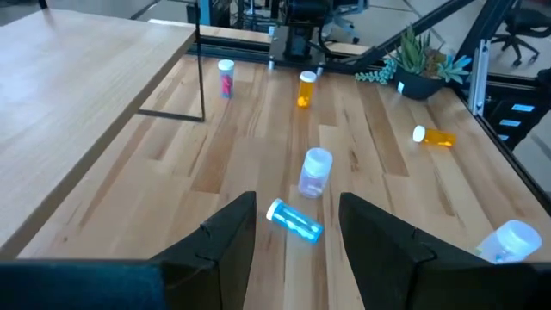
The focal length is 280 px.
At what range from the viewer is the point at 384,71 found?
0.600 m

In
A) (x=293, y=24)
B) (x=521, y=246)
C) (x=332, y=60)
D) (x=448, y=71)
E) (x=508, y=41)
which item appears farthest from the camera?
(x=508, y=41)

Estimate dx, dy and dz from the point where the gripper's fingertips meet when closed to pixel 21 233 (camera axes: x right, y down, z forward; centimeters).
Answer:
(-14.3, 2.1, 3.4)

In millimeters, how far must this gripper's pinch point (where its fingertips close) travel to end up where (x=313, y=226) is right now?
215

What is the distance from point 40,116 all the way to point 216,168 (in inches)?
8.17

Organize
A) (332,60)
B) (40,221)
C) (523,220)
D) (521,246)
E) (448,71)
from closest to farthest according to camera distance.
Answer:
(40,221), (521,246), (523,220), (448,71), (332,60)

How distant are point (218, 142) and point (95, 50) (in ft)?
0.626

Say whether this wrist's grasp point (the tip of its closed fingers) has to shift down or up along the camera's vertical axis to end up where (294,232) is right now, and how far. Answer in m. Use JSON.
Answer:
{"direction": "down", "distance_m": 0.067}

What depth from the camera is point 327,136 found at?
0.462 m

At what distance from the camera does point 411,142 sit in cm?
47.4

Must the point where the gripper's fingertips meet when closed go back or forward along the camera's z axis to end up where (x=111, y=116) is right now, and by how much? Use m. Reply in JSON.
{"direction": "forward", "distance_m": 0.104}

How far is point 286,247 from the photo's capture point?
1.013ft

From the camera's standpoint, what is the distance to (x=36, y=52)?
27.4 centimetres

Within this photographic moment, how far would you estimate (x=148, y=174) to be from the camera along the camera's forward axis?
1.196ft

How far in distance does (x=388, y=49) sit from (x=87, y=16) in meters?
0.532

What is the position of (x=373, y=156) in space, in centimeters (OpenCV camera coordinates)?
(15.1, -0.2, 43.9)

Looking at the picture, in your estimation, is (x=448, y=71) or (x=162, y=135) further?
(x=448, y=71)

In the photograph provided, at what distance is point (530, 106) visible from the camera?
0.642 m

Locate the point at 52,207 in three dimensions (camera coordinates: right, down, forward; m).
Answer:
(-0.131, 0.029, 0.160)

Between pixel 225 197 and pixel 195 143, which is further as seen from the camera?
pixel 195 143

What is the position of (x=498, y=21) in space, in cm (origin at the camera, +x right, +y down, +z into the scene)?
(43.0, -26.4, 53.7)

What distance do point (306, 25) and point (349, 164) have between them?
1.057 ft

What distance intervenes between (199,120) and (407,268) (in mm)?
433

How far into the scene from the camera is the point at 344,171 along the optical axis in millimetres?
406

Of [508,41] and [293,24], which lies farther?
[508,41]

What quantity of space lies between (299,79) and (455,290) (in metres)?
0.578

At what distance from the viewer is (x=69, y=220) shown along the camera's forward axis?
1.002ft
